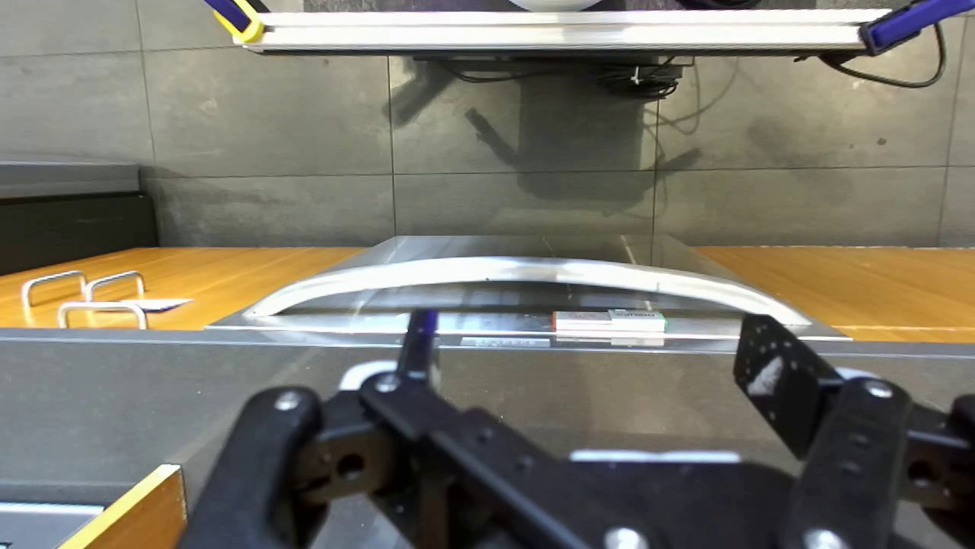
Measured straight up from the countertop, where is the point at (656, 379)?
0.0 cm.
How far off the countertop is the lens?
45.8 cm.
